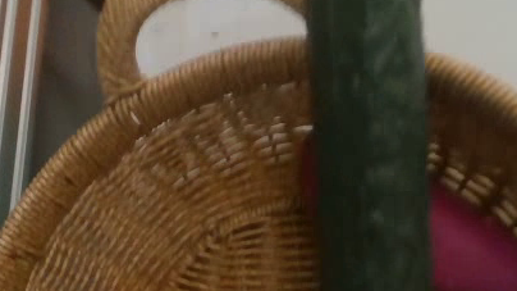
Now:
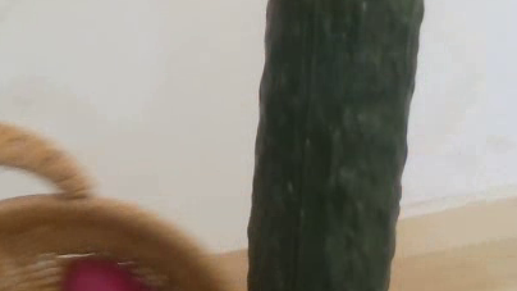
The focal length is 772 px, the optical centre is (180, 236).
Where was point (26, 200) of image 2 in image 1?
[267, 44]
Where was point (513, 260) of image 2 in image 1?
out of view
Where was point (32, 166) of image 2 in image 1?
out of view
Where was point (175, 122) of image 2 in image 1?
out of view
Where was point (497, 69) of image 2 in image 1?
out of view
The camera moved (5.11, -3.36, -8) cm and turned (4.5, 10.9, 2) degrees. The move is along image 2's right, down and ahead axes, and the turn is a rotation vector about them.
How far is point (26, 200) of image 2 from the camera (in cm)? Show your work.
Match in image 1: (267, 44)
Lens distortion: small
Without the rotation = (267, 44) rotated by (-4.5, -10.9, -2) degrees = (114, 108)
Disparity in y = 108 − 200 = -92 px
Pixels from centre = 108 − 236 = -128 px
Depth = (focal length × move down − pixels from centre × move ahead) ÷ disparity = (772 × (-3.36) − (-128) × (-8)) ÷ (-92) = (-2593.92 − 1024) ÷ (-92) = -3617.92 ÷ (-92) = 39.3 cm
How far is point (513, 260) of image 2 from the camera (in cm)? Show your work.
Match in image 1: out of view, so can't triangulate
Estimated depth ≈ 39.0 cm
